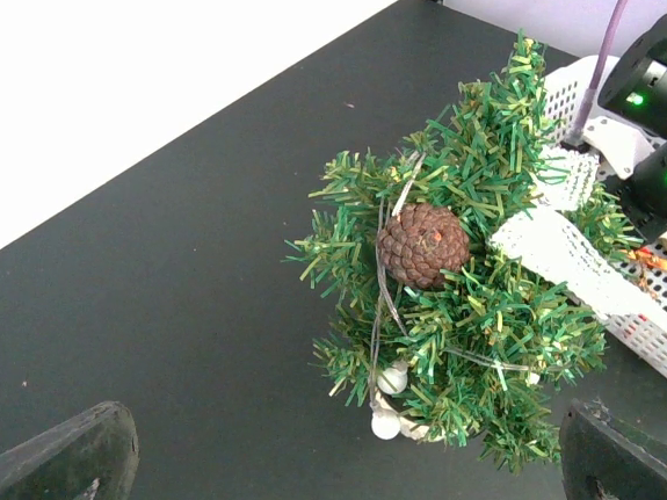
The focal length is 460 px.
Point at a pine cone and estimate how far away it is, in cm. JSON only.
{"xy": [423, 241], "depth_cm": 19.2}
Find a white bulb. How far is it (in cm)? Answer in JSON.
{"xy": [385, 421], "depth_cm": 23.5}
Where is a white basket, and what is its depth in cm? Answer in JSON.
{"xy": [661, 337], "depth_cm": 35.9}
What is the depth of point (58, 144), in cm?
52.6
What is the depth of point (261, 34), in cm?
64.5
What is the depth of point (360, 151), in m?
0.599
